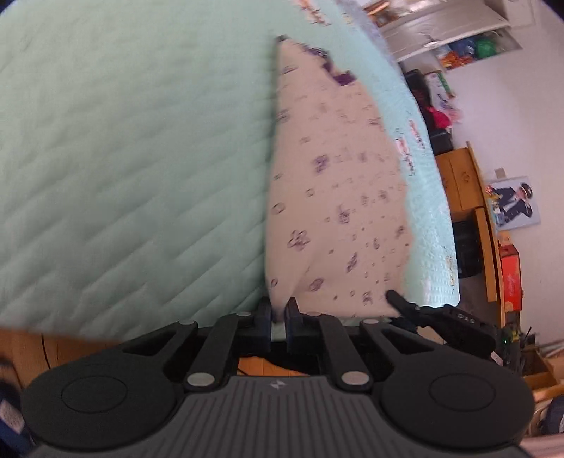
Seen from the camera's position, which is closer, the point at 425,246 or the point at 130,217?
the point at 130,217

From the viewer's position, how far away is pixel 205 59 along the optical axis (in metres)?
0.15

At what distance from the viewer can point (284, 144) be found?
0.18 m

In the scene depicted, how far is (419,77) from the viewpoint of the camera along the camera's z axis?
4.809ft

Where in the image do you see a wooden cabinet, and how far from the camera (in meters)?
[462,175], 1.282 meters

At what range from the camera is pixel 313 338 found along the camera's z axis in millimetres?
91

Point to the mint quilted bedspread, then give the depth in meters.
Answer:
(123, 158), 0.105 meters

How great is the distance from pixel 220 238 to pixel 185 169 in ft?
0.14

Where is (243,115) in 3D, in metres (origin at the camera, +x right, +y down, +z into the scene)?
(-0.024, -0.087, 0.169)

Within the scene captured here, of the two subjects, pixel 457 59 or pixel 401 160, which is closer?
pixel 401 160

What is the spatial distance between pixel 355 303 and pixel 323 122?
154 mm

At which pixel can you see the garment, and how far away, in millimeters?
[335, 197], 197 millimeters

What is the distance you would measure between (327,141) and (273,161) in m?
0.06

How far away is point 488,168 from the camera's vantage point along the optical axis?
4.971 feet

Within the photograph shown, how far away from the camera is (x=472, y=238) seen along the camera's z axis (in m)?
1.31

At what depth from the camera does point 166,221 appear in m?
0.12

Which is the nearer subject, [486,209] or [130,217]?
[130,217]

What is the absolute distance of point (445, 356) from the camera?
2.31 inches

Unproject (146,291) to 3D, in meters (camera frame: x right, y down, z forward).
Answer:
(-0.057, 0.023, 0.104)

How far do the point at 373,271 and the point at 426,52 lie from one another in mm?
2983
